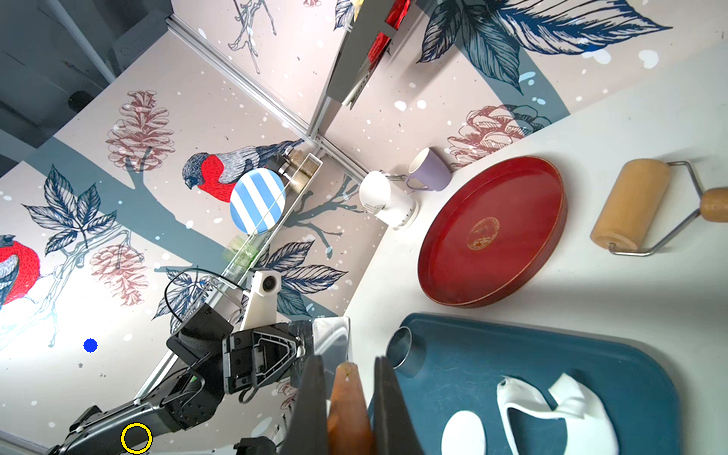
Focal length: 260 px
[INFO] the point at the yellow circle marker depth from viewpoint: 0.392 m
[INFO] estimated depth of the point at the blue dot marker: 0.662 m
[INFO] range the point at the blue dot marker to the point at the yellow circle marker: 0.451 m
